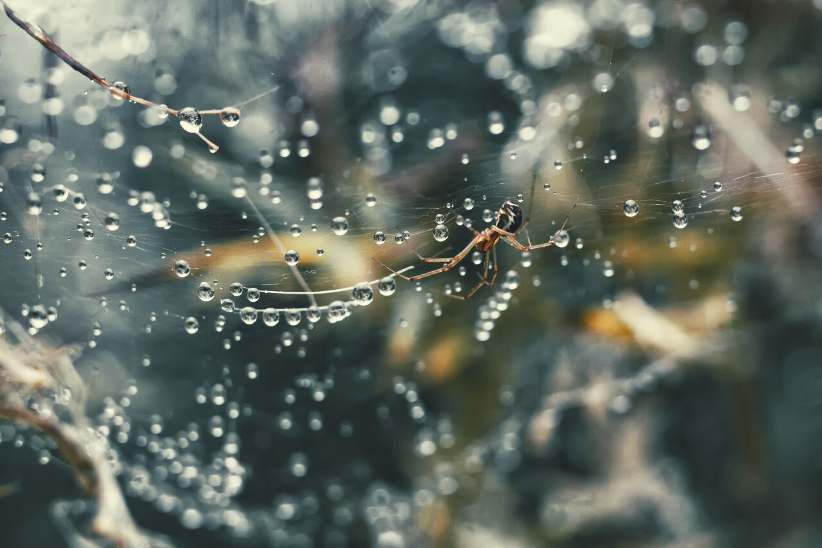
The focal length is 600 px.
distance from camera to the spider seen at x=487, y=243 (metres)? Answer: Approximately 0.05 metres.
